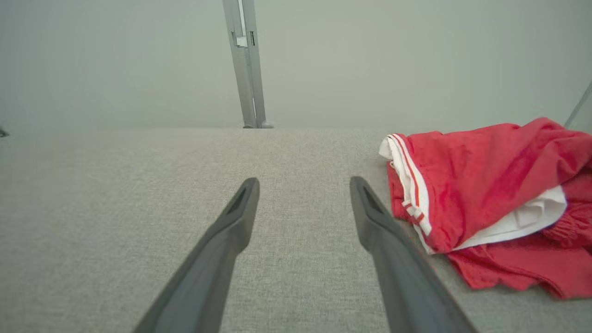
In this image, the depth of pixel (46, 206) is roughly 26 cm.
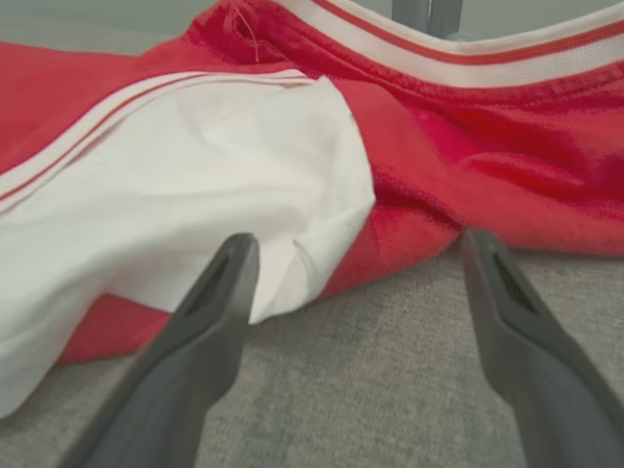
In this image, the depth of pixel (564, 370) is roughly 7 cm.
